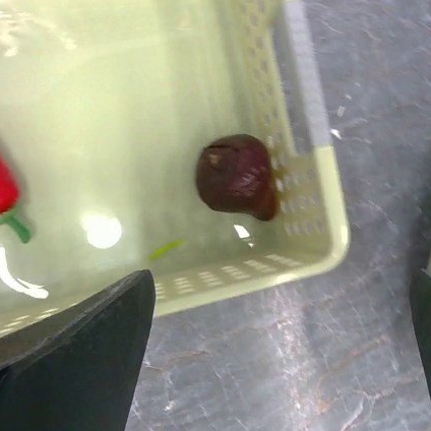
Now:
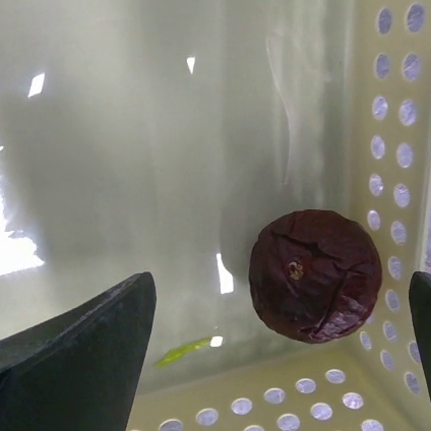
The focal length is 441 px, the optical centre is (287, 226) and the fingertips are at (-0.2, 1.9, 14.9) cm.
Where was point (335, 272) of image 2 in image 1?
[235, 154]
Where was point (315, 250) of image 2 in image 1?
[223, 146]
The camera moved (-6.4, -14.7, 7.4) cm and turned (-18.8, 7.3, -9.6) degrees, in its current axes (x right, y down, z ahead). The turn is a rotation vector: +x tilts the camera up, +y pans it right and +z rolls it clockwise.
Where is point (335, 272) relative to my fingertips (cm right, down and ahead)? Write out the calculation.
Match in image 1: (235, 154)
Lens distortion: small
With the camera's turn undone = (235, 154) rotated by (18.8, -7.3, 9.6) degrees = (195, -27)
Shift in y = -27 - 272 = -299 px
Pixels from centre = -27 - 226 = -253 px
Depth = (focal length · move down - pixels from centre · move ahead) / shift = (441 · (-14.7) - (-253) · 7.4) / (-299) = (-6482.7 - (-1872.2)) / (-299) = -4610.5 / (-299) = 15.4 cm
Right of the camera = (x - centre x) · depth / focal length = (335 - 287) · 15.4 / 441 = 1.7 cm
Down from the camera = (y - centre y) · depth / focal length = (272 - 226) · 15.4 / 441 = 1.6 cm
From the fingertips = (right, down, depth) - fingertips = (1.7, 1.6, 15.4) - (-0.2, 1.9, 14.9) = (1.9, -0.3, 0.5) cm
Would closing now pinch that exact spot? yes
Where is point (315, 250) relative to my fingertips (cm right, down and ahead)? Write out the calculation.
Match in image 1: (223, 146)
Lens distortion: small
With the camera's turn undone = (223, 146) rotated by (18.8, -7.3, 9.6) degrees = (182, -41)
Shift in y = -41 - 250 = -291 px
Pixels from centre = -41 - 226 = -267 px
Depth = (focal length · move down - pixels from centre · move ahead) / shift = (441 · (-14.7) - (-267) · 7.4) / (-291) = (-6482.7 - (-1975.8)) / (-291) = -4506.9 / (-291) = 15.5 cm
Right of the camera = (x - centre x) · depth / focal length = (315 - 287) · 15.5 / 441 = 1.0 cm
Down from the camera = (y - centre y) · depth / focal length = (250 - 226) · 15.5 / 441 = 0.8 cm
From the fingertips = (right, down, depth) - fingertips = (1.0, 0.8, 15.5) - (-0.2, 1.9, 14.9) = (1.2, -1.1, 0.6) cm
Would closing now pinch that exact spot? maybe
